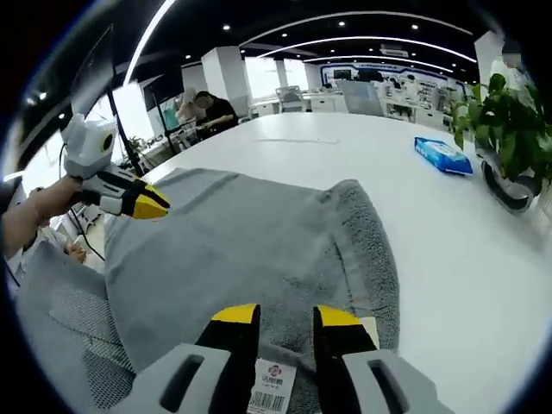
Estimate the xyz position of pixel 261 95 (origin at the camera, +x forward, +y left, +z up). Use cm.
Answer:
(385.1, 53.5, 316.7)

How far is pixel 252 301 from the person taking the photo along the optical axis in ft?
0.497

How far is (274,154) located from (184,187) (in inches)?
9.22

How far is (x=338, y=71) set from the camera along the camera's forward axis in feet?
11.091

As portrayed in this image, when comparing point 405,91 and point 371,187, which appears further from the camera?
point 405,91

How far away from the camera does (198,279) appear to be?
17.7 cm

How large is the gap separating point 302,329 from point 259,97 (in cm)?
491.9

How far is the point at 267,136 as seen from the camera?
0.599 m

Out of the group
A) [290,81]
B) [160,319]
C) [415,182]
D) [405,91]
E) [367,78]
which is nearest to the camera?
[160,319]

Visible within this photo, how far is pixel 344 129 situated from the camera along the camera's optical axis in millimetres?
556

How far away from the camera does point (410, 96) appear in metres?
1.687

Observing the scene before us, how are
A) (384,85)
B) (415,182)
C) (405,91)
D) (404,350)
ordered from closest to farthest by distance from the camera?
(404,350)
(415,182)
(405,91)
(384,85)

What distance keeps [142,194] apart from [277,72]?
17.628ft

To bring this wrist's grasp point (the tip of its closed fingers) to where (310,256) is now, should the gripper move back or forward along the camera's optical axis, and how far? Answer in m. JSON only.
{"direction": "forward", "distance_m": 0.053}

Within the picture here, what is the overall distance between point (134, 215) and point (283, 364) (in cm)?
23.0

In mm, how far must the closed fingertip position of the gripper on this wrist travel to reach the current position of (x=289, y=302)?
25

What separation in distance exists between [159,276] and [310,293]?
0.608ft

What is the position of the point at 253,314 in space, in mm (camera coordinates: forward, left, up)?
(90, 16, -52)

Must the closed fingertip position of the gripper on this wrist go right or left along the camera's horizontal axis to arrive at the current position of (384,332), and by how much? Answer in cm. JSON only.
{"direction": "right", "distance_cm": 6.5}

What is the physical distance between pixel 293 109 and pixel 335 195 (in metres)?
2.605

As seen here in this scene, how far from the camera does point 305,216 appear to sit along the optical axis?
0.231 metres

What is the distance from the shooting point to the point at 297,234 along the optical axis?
0.683ft

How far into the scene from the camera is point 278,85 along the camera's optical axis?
3995 millimetres

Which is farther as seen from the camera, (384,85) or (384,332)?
(384,85)

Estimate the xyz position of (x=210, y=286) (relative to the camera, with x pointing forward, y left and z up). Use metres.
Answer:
(0.168, 0.074, -0.070)

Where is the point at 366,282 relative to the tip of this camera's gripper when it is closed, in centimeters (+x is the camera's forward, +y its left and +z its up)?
(1.2, -6.1, 0.1)

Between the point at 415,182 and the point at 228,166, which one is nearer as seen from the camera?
the point at 415,182
